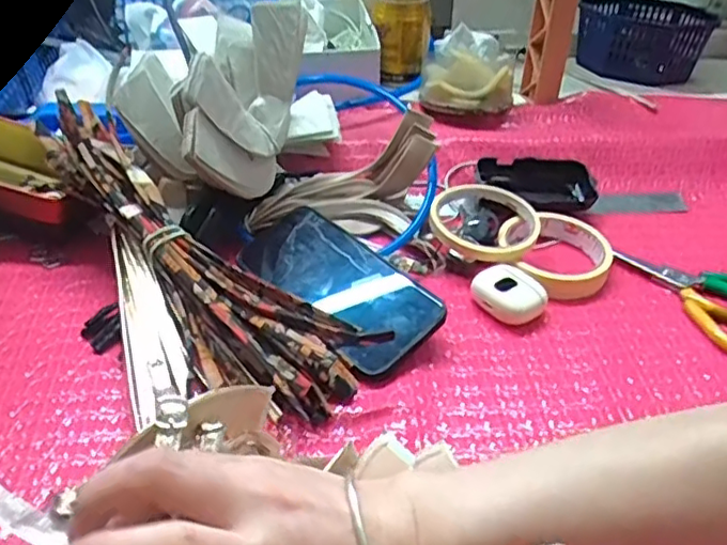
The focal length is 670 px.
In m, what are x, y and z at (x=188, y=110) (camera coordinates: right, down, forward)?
(-0.130, -0.121, 0.498)

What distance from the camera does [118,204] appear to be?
0.471m

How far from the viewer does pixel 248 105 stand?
0.523m

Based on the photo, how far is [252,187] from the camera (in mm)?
527

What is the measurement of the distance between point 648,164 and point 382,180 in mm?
276

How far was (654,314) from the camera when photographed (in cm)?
50.7

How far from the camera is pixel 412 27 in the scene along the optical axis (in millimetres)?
737

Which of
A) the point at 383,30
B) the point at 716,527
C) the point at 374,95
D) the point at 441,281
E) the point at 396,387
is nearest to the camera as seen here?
the point at 716,527

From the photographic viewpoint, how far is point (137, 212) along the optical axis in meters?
0.466

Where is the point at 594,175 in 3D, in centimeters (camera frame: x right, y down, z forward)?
(22.4, -9.4, 64.7)

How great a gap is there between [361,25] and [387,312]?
0.488m

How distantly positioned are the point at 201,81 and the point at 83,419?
0.782 feet

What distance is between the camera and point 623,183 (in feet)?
2.149

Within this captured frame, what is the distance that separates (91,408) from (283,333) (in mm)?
127

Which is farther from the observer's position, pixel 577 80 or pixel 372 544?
pixel 577 80

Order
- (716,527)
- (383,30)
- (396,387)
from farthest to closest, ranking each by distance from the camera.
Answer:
(383,30), (396,387), (716,527)

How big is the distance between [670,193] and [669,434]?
0.441 metres

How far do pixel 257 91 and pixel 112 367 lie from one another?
0.234 meters

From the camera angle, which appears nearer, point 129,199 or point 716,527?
point 716,527

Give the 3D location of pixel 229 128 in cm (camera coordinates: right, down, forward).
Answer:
(-10.0, -10.7, 49.9)

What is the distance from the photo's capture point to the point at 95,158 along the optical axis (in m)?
0.479

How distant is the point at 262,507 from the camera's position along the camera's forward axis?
0.229 metres

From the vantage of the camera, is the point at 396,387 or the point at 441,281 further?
the point at 441,281
